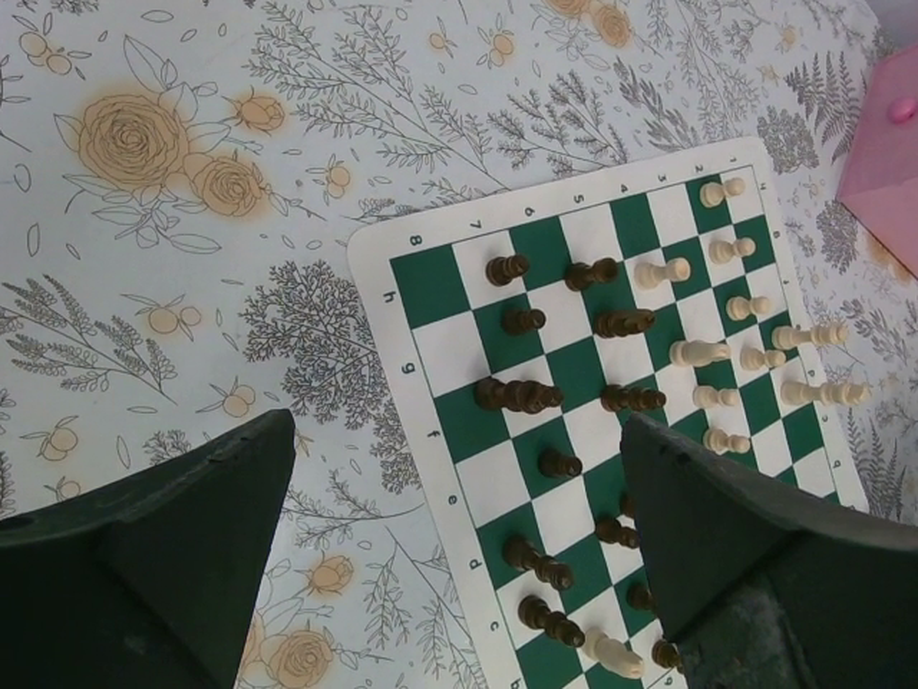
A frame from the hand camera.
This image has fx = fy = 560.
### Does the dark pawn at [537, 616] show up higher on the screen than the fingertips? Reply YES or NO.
NO.

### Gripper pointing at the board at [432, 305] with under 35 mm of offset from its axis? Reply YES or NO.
NO

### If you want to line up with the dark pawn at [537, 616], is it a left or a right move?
My answer: right.

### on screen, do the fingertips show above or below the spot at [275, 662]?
The fingertips appear above the spot at [275, 662] in the picture.

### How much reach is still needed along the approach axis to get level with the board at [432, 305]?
Approximately 0.126 m.

